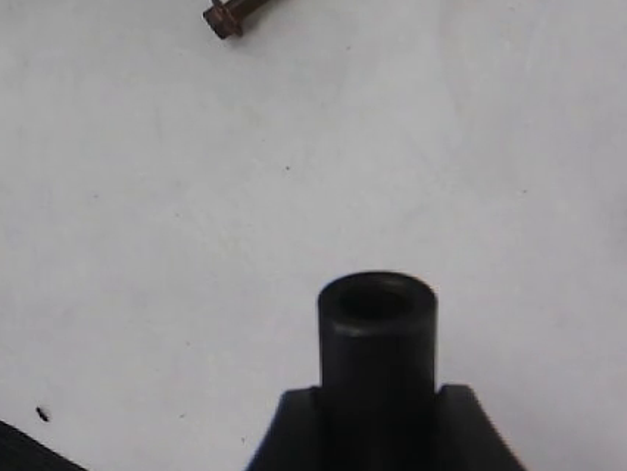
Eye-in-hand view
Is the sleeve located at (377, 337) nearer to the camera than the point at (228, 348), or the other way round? the sleeve located at (377, 337)
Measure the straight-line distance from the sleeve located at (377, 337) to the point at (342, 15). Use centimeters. about 22 cm
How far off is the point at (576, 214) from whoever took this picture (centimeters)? about 27 cm
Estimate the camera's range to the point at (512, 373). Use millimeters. about 281 mm
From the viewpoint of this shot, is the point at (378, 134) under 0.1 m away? no
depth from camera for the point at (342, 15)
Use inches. about 12 in
